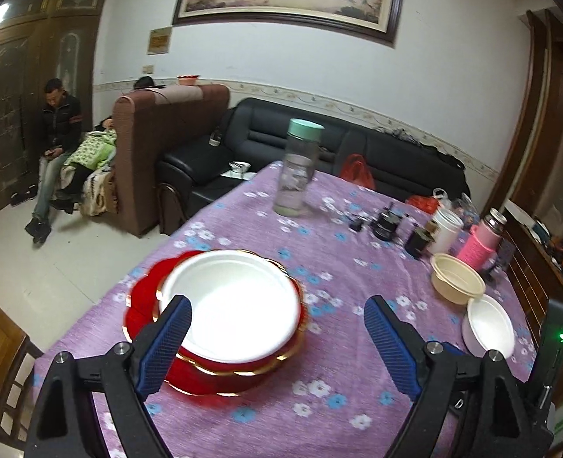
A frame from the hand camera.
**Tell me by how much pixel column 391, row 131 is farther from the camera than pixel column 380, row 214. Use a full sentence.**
The offset in depth of pixel column 391, row 131 relative to pixel column 380, row 214 is 1.00 meters.

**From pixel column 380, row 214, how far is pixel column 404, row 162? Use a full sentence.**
The actual distance between pixel column 380, row 214 and pixel column 404, row 162 is close to 1.14 meters.

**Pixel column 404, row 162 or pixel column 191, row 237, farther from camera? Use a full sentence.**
Of the two, pixel column 404, row 162 and pixel column 191, row 237, the farther is pixel column 404, row 162.

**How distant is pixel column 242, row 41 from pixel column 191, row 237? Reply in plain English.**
Straight-line distance, pixel column 191, row 237 to pixel column 242, row 41: 1.87 meters.

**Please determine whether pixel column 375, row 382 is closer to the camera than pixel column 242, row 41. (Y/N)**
Y

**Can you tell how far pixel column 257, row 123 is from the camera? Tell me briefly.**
Pixel column 257, row 123 is at a depth of 1.55 meters.

